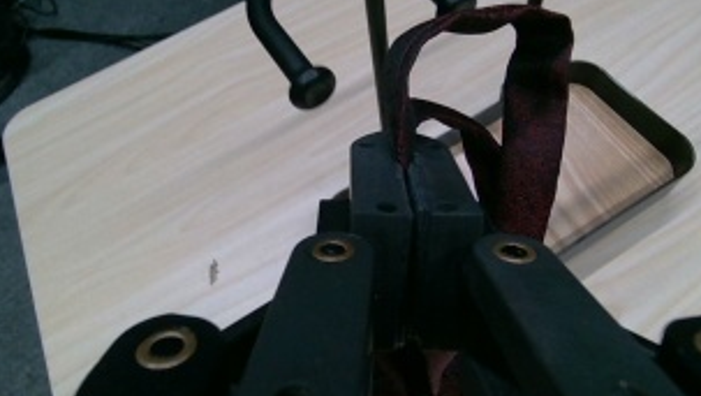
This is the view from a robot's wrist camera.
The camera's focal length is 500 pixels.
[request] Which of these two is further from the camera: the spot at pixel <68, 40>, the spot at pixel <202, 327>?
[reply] spot at pixel <68, 40>
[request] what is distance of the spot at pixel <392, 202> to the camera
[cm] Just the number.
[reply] 9.0
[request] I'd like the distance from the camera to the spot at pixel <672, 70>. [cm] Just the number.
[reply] 33.2
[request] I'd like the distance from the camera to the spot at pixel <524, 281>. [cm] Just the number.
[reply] 7.0
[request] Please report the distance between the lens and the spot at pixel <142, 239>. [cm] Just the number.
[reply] 33.7
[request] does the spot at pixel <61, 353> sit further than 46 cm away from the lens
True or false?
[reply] false
